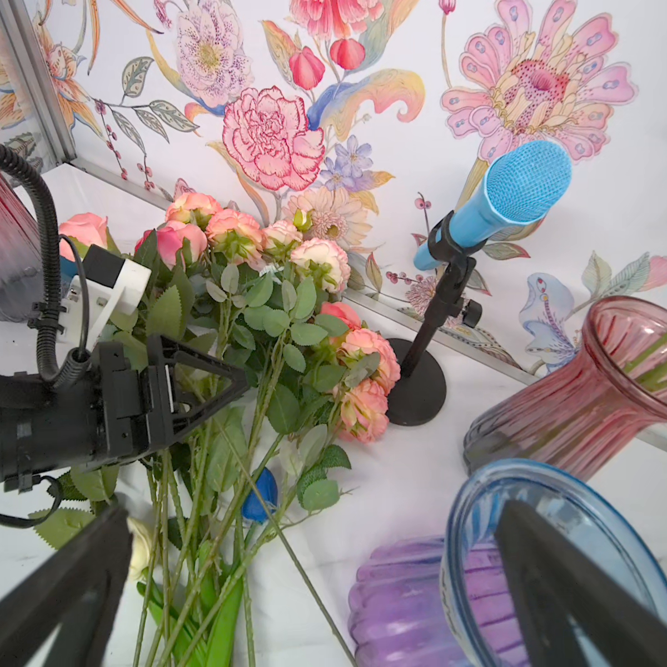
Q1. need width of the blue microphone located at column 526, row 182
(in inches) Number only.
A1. 1.7

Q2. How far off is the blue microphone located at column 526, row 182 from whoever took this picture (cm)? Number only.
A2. 23.9

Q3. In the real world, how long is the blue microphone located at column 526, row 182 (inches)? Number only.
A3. 4.1

